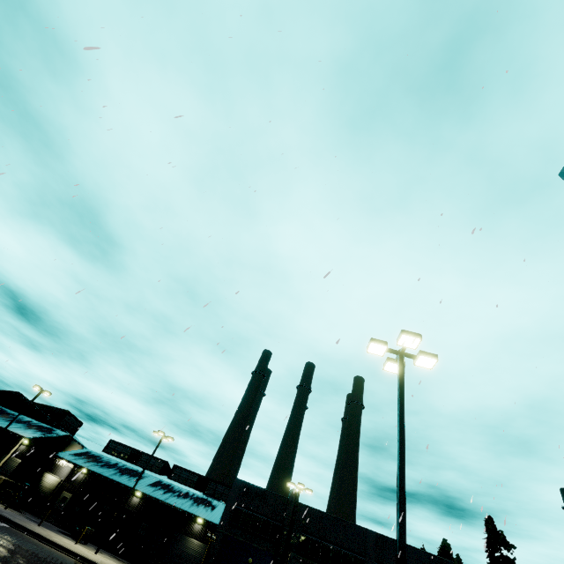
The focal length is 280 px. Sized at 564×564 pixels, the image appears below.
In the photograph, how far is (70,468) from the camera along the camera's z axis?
40719mm

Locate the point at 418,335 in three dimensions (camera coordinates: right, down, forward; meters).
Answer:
(4.78, 1.87, 9.90)

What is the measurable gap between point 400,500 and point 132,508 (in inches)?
1806

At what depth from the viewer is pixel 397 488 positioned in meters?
7.62

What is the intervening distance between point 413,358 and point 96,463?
46581 mm

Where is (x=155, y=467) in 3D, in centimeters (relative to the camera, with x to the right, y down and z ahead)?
(-1987, 2915, 4431)

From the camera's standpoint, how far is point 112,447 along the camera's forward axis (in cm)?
4619

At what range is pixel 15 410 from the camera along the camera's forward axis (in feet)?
135

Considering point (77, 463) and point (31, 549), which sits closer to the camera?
point (31, 549)

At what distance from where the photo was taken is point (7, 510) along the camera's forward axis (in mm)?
25812

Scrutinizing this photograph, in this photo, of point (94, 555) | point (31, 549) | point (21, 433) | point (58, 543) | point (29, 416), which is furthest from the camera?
point (29, 416)

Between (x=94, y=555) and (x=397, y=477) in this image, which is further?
(x=94, y=555)

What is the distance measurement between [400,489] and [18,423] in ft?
162

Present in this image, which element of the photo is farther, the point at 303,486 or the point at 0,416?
the point at 0,416

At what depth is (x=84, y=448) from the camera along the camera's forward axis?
42469 millimetres

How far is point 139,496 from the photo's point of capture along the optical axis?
39.1 meters

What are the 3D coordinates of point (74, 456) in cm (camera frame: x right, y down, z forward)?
(-2847, 2388, 3869)

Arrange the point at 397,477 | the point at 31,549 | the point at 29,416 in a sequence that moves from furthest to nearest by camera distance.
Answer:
the point at 29,416
the point at 31,549
the point at 397,477

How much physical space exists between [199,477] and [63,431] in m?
20.5

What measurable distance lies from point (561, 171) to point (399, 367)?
7122 millimetres

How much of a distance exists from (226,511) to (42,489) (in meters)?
25.8

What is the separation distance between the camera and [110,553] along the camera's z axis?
3005 centimetres

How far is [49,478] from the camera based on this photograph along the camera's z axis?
37.9 metres
